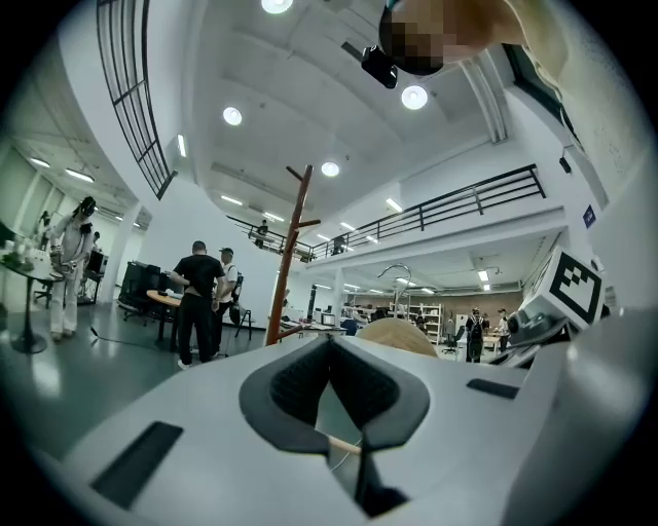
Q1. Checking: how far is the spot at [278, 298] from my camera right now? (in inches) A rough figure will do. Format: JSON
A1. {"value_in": 19}

